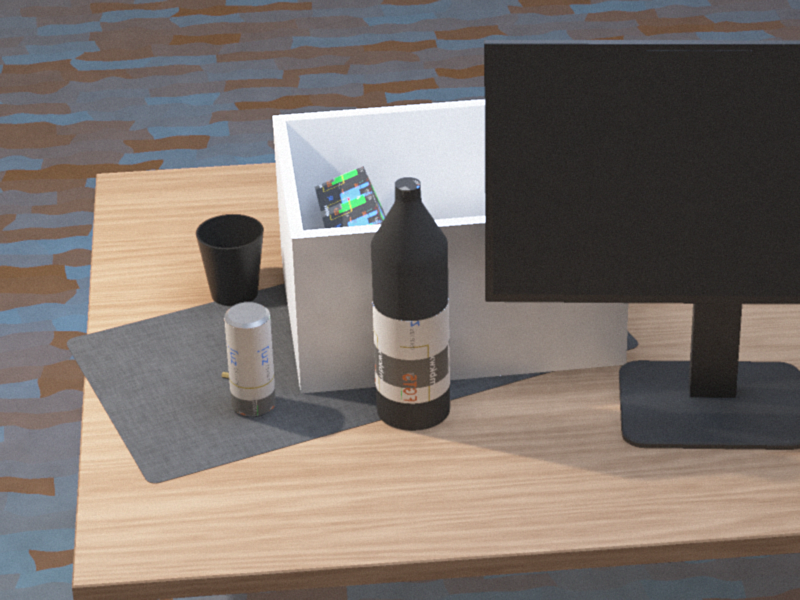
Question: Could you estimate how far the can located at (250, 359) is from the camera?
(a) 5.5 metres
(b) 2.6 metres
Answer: (b) 2.6 metres

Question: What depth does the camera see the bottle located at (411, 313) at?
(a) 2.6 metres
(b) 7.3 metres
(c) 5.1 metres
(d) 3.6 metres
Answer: (a) 2.6 metres

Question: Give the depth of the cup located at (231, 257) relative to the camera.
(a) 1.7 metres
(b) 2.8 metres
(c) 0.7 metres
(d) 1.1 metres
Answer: (b) 2.8 metres

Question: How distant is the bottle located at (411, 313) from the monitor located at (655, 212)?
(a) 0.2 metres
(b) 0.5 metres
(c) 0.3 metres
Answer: (c) 0.3 metres

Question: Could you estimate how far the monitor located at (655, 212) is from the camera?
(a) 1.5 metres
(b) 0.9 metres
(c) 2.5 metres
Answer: (c) 2.5 metres

